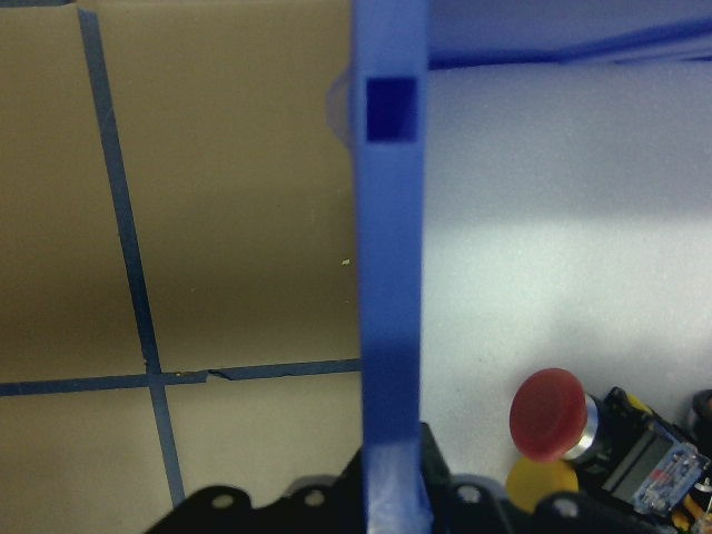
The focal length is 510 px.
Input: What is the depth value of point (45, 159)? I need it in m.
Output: 0.305 m.
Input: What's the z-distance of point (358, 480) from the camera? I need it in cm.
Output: 12.0 cm.
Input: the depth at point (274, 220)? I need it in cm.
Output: 32.7 cm.
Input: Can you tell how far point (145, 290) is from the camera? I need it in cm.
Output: 33.5 cm.
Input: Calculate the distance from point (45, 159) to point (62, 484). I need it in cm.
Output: 23.7 cm.
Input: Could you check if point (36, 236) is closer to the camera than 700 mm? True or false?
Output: True.
